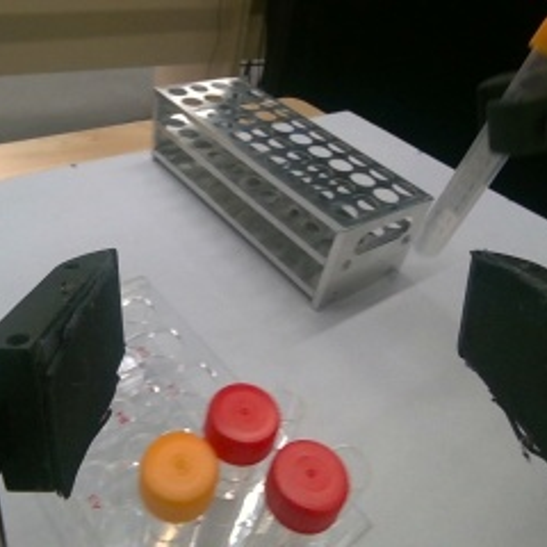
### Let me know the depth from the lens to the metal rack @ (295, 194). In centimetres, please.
Roughly 34.5 cm

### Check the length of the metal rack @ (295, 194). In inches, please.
Roughly 10.3 in

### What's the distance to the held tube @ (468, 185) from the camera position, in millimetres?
Roughly 213 mm

